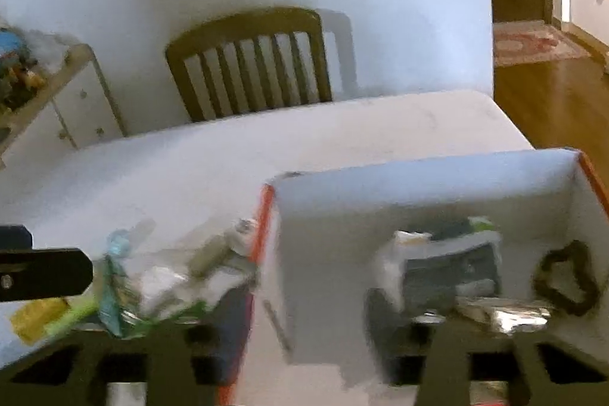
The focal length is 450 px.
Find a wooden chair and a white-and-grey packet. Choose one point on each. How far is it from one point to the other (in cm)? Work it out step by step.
Wooden chair: pixel (253, 64), depth: about 126.6 cm
White-and-grey packet: pixel (450, 266), depth: about 35.8 cm
Difference across the image: about 52.2 cm
Depth difference = 126.6 - 35.8 = 90.8 cm
Straight-line distance = sqrt(difference across the image^2 + depth difference^2) = sqrt(52.2^2 + 90.8^2) = 104.7 cm
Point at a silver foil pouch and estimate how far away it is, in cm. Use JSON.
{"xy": [509, 314], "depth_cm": 30.3}
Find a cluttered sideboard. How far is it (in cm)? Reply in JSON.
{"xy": [15, 99], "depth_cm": 105.1}
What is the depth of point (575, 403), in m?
0.056
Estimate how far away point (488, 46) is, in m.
1.314
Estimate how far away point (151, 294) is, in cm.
42.4
